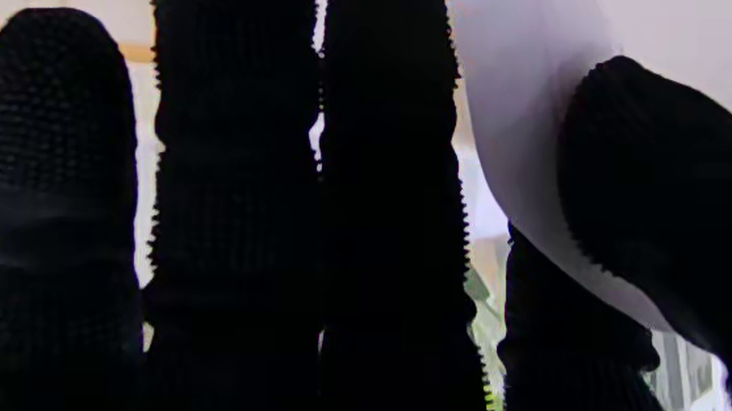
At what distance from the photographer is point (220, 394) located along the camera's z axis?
87 mm

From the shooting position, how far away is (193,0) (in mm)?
80

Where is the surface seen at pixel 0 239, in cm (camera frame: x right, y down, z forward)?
(-4.7, 0.4, 9.1)

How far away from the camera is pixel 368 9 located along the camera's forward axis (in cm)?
9.4

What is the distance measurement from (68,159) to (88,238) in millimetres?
11

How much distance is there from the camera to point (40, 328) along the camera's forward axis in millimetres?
92

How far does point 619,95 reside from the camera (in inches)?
3.38

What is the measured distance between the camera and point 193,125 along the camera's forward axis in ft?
0.275

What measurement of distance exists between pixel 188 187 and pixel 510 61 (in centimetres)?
4.6

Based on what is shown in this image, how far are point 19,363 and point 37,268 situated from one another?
1.2cm

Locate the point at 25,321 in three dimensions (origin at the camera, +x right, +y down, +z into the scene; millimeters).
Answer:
(-43, 14, 92)

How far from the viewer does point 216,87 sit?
0.082 meters

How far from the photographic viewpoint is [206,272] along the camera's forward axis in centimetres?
8.7

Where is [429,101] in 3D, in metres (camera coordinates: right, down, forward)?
(0.008, -0.014, 0.094)

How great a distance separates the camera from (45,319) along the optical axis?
92 mm
